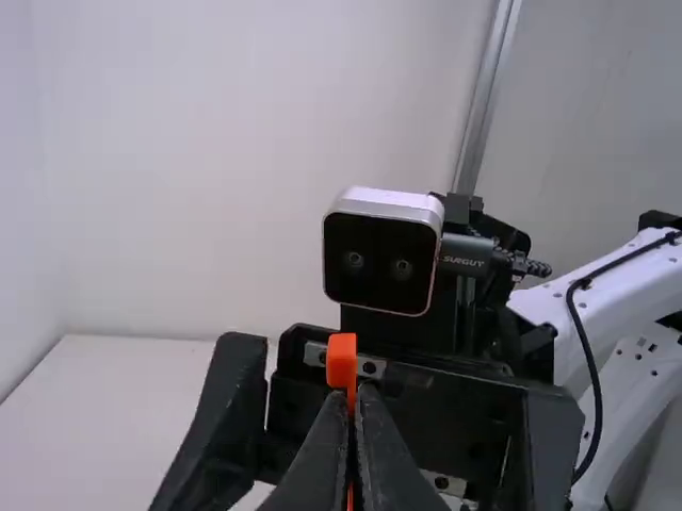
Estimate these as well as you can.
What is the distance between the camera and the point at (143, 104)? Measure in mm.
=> 742 mm
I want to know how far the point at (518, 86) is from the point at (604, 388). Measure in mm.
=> 617 mm
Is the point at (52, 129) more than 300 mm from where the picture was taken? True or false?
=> True
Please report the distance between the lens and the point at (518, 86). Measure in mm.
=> 806 mm
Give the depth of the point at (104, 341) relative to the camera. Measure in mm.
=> 864 mm
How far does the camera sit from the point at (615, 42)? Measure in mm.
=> 802 mm
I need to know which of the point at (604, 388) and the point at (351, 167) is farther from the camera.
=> The point at (351, 167)
